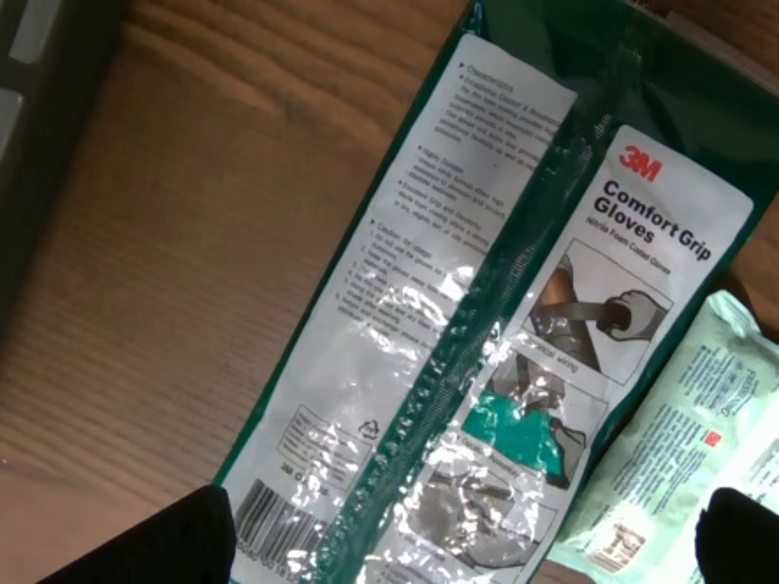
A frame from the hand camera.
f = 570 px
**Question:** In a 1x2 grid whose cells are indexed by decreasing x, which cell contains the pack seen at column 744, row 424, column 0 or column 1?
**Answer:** column 0

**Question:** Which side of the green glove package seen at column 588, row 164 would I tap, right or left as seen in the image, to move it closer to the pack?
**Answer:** left

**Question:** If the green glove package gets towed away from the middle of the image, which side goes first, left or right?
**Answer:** right

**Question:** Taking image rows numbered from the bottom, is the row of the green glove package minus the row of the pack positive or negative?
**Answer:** positive

